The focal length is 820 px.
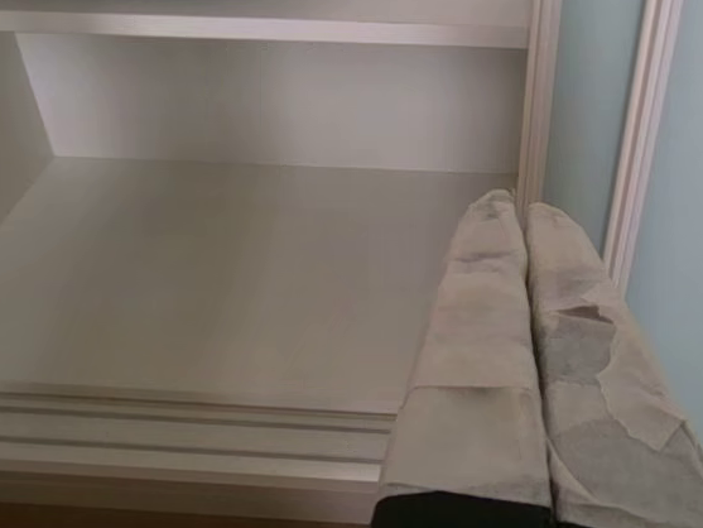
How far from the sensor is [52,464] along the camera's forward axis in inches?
34.30

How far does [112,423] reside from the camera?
0.891 m

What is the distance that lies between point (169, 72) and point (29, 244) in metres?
0.300

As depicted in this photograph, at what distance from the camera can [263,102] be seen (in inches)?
45.96

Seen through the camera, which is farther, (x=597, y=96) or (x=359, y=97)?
(x=359, y=97)

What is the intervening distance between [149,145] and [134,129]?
3.1cm

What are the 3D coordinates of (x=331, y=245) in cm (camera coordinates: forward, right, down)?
(107.4, -2.3, -2.5)

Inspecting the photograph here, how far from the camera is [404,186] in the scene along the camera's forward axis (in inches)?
45.55

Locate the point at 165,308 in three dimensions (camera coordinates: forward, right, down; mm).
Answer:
(1014, -221, 53)

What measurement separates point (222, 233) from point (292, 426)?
347 millimetres

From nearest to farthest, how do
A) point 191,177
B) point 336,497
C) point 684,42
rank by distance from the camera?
point 684,42, point 336,497, point 191,177

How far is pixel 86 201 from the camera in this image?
3.933 feet

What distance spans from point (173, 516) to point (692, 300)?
0.587 meters

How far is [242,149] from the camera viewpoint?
122.3cm

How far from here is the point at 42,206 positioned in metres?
1.197

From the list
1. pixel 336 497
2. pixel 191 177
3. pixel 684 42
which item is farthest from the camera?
pixel 191 177

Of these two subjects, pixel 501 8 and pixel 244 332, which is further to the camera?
pixel 244 332

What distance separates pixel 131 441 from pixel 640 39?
0.644 m

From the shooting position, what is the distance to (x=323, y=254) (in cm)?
106.3

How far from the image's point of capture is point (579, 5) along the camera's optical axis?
491mm

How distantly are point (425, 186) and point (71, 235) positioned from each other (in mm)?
488

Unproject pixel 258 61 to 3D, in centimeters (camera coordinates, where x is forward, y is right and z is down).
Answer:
(112.6, -12.4, -27.7)

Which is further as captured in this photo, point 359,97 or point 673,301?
point 359,97
